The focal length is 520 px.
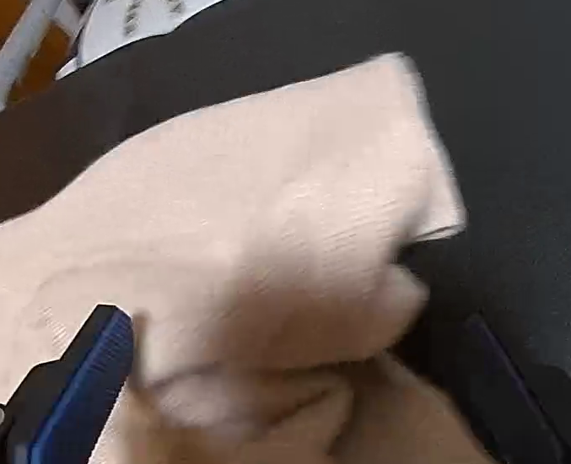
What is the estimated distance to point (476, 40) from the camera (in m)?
0.224

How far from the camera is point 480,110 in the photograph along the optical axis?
0.206 meters

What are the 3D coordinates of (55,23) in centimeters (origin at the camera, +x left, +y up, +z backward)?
(72.6, 63.2, -141.7)

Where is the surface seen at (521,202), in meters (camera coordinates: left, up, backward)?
(-0.087, 0.009, -0.179)

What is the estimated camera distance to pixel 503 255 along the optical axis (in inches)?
6.85

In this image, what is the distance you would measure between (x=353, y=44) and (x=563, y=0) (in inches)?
4.57

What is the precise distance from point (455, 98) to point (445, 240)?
0.227ft

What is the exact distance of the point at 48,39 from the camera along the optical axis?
1.400m

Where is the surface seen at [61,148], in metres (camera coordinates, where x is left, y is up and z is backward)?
(0.184, 0.064, -0.396)

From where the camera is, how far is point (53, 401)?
3.13 inches

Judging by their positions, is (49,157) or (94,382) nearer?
(94,382)

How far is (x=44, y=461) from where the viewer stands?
0.070 meters

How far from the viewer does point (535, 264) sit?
0.166 meters

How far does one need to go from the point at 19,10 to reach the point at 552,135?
5.169ft

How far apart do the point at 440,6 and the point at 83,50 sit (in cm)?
63.1

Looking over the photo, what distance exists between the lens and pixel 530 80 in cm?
19.9

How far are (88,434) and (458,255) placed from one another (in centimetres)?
14.2

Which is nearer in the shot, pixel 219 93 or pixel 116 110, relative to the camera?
pixel 219 93

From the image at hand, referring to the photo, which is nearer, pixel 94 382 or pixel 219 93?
pixel 94 382

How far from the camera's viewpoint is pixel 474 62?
0.219 meters

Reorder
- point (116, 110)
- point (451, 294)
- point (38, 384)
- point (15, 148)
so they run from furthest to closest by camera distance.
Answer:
1. point (15, 148)
2. point (116, 110)
3. point (451, 294)
4. point (38, 384)

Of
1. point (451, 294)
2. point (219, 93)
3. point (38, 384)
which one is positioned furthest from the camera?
point (219, 93)

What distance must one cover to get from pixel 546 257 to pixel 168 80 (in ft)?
0.930
